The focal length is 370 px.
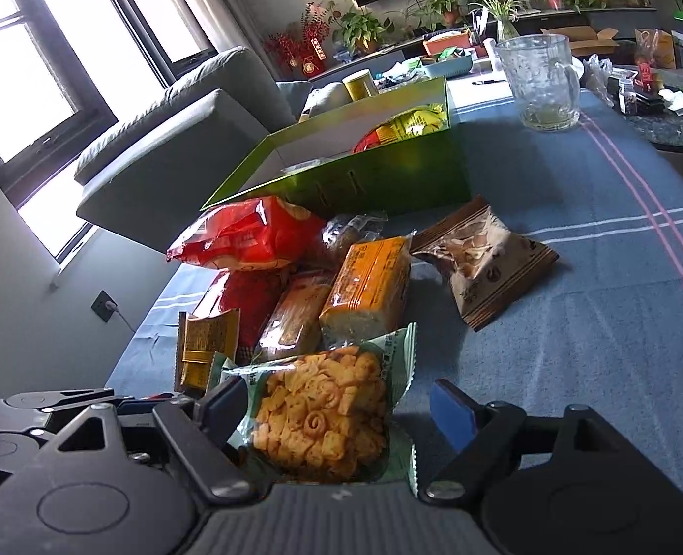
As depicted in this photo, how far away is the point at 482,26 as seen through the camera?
1.008 metres

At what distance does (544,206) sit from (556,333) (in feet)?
0.399

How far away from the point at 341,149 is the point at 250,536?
51.1 cm

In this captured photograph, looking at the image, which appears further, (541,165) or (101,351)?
(101,351)

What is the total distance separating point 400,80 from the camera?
1.044m

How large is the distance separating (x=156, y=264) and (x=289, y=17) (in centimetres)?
200.0

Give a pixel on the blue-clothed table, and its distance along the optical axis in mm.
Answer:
[581, 313], 173 mm

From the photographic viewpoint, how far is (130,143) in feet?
2.261

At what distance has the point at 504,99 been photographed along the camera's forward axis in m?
0.430

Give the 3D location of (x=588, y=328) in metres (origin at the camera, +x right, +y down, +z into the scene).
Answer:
(0.134, 0.026, 0.165)

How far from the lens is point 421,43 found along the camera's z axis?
1.995m

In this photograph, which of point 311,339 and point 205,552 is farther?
point 311,339

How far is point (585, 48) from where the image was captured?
142.8cm

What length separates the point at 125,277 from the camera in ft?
3.918

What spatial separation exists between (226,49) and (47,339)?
79.46 inches

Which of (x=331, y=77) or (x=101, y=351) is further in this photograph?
(x=331, y=77)

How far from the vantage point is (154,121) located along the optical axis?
0.664 meters

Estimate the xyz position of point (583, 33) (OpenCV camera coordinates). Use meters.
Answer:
(1.503, -1.552, 1.513)
